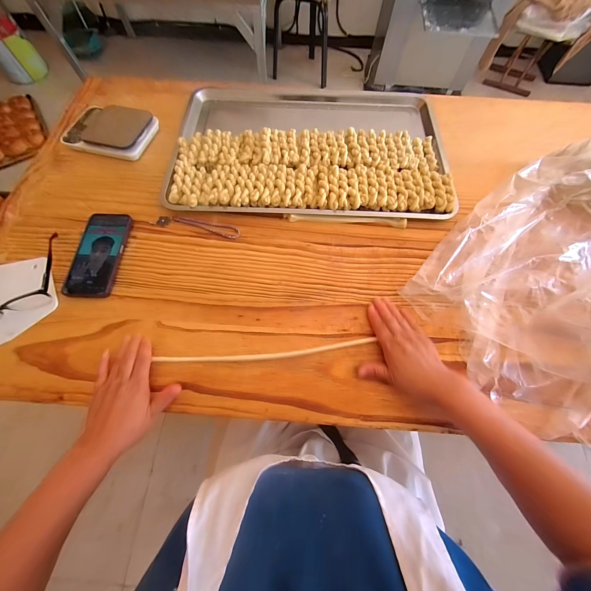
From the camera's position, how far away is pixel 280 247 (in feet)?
1.525

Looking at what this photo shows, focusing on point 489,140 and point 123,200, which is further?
point 489,140

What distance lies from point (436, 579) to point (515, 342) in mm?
340

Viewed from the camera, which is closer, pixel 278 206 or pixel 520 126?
pixel 278 206

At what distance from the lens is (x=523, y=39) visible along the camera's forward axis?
3.942ft

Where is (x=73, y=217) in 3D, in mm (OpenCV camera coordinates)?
(-421, -148, 485)

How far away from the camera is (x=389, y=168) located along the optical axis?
0.496 metres

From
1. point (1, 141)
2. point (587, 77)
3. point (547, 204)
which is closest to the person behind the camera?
point (547, 204)

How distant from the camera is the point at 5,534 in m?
0.244

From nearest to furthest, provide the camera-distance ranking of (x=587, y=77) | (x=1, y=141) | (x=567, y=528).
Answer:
(x=567, y=528)
(x=587, y=77)
(x=1, y=141)

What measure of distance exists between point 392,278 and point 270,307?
0.216 m

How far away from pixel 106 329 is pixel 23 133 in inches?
72.13

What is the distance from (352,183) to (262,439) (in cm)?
48.6

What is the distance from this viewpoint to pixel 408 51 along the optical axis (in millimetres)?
1244

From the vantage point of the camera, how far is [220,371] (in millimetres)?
382

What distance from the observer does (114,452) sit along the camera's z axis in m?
0.311

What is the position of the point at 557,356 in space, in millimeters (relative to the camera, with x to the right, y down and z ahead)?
(374, 88, 366)

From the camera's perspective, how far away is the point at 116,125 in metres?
0.551

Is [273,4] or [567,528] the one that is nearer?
[567,528]

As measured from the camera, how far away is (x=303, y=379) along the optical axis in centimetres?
38.0

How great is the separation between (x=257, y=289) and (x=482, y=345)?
35.4 centimetres

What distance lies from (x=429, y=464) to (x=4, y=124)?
253.7 cm

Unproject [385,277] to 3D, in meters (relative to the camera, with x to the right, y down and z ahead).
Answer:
(0.156, -0.032, 0.445)
